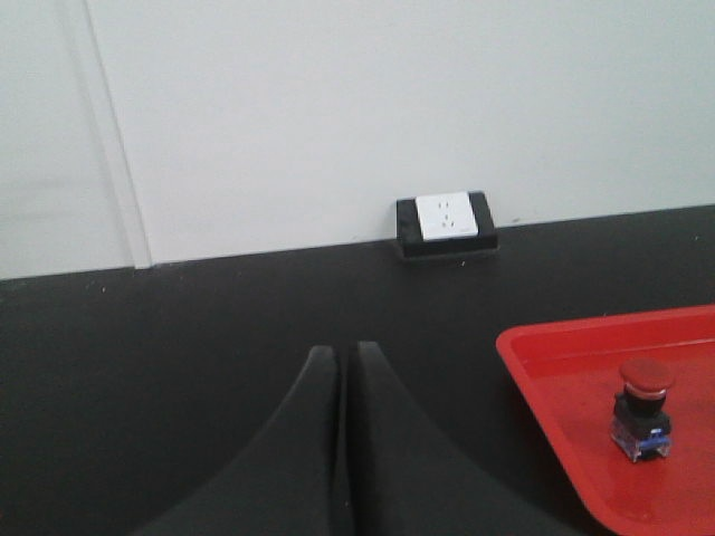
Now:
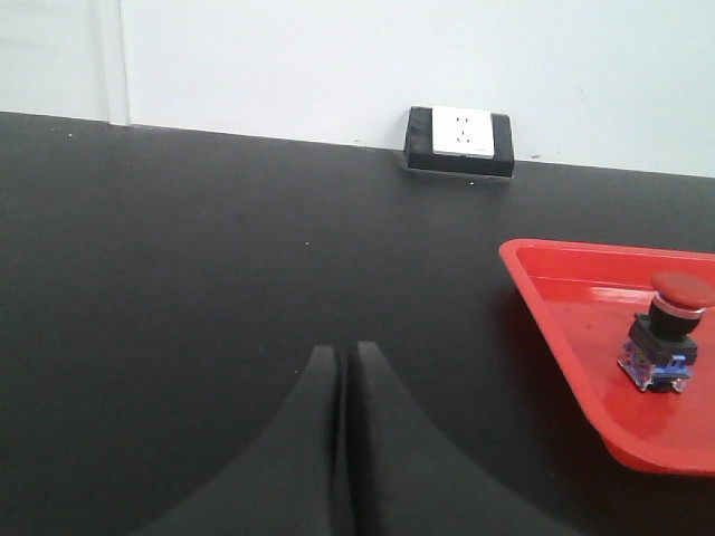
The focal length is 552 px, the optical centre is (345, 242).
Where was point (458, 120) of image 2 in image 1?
[440, 205]
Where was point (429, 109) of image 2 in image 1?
[412, 200]
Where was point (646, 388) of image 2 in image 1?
[636, 459]
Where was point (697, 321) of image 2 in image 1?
[663, 399]
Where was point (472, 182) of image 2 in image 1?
[462, 262]
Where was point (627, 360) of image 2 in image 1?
[617, 433]
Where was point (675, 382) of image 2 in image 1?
[660, 449]
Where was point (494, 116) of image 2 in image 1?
[471, 195]
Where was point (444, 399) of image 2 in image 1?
hidden
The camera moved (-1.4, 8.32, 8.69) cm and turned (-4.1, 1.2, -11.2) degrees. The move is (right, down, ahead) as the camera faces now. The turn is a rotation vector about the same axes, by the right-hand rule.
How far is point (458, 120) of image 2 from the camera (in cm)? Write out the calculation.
Match in image 1: (440, 205)
Lens distortion: small
Without the rotation = (440, 205) rotated by (4.1, -1.2, 11.2) degrees = (438, 184)
Shift in y = 184 − 120 = 64 px
Pixels from centre = 184 − 242 = -58 px
Depth = (focal length × move down − pixels from centre × move ahead) / shift = (552 × 8.32 − (-58) × 8.69) / 64 = (4592.64 − (-504.02)) / 64 = 5096.66 / 64 = 79.6 cm
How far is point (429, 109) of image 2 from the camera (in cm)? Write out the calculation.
Match in image 1: (412, 200)
Lens distortion: small
Without the rotation = (412, 200) rotated by (4.1, -1.2, 11.2) degrees = (412, 173)
Shift in y = 173 − 109 = 64 px
Pixels from centre = 173 − 242 = -69 px
Depth = (focal length × move down − pixels from centre × move ahead) / shift = (552 × 8.32 − (-69) × 8.69) / 64 = (4592.64 − (-599.61)) / 64 = 5192.25 / 64 = 81.1 cm
